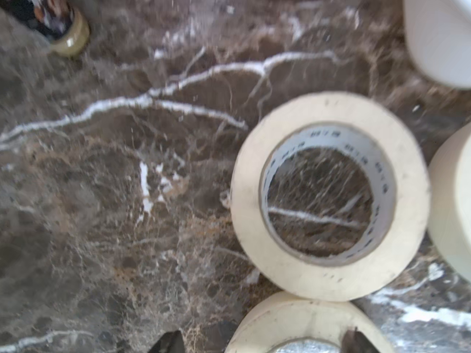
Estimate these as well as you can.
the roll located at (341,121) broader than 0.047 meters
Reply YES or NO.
YES.
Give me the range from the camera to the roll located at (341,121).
5.8 inches.
